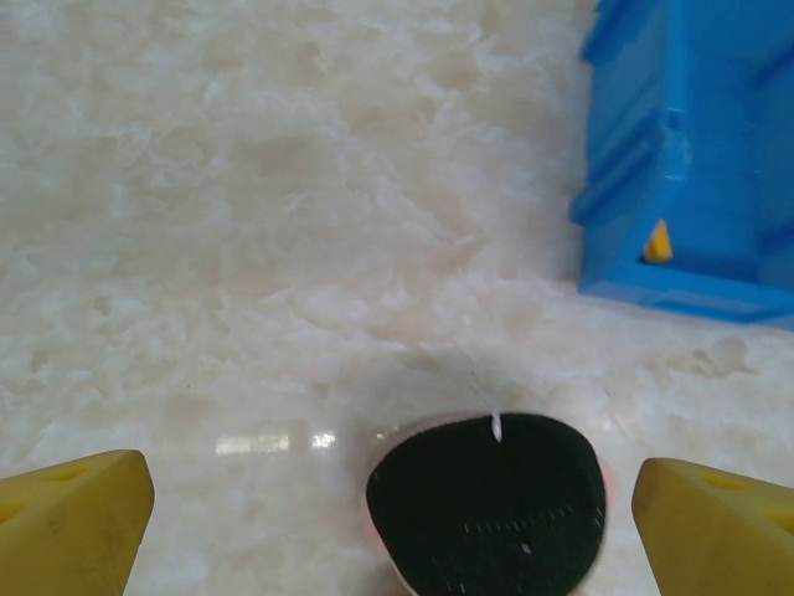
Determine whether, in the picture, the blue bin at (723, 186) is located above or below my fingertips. Above
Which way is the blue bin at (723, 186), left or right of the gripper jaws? Right
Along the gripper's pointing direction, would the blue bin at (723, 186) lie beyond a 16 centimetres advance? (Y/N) Y
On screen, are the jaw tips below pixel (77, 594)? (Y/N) N
